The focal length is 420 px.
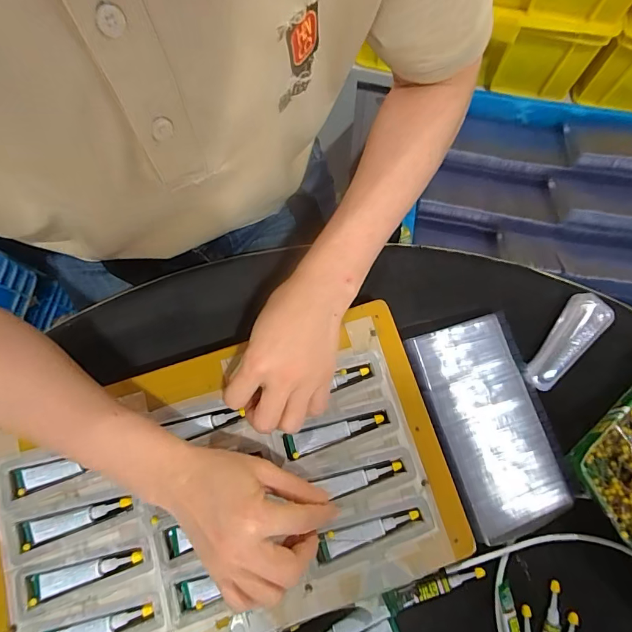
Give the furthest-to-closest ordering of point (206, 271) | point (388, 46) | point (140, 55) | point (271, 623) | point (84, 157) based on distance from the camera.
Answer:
point (206, 271), point (271, 623), point (388, 46), point (84, 157), point (140, 55)

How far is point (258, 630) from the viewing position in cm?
32.6

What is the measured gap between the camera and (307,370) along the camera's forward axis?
321mm

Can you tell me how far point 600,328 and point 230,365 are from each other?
34.1 cm

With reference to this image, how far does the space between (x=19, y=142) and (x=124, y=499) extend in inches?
11.03

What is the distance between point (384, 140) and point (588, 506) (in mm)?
376

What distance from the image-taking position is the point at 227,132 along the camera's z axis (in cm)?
23.9

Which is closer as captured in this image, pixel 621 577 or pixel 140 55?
pixel 140 55

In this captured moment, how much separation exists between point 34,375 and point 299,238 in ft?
0.990

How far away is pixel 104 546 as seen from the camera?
1.139ft

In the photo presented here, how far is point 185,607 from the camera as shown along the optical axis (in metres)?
0.338

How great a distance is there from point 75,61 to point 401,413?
31.3 centimetres

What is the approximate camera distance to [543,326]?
1.328 ft

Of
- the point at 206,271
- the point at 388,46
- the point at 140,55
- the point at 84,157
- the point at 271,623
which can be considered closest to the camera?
the point at 140,55

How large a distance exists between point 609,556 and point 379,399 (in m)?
0.256

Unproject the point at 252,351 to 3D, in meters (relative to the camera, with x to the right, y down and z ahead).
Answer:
(-0.046, 0.026, 0.312)

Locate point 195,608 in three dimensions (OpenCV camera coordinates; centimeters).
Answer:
(-9.4, 23.2, 33.5)

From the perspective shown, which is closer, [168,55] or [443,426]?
[168,55]

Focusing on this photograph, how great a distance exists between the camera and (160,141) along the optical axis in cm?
22.1

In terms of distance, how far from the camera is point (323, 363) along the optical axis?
12.93 inches

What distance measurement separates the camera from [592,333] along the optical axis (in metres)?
0.370

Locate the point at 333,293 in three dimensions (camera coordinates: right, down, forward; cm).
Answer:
(1.5, -1.8, 32.2)

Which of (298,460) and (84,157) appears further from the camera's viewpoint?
(298,460)
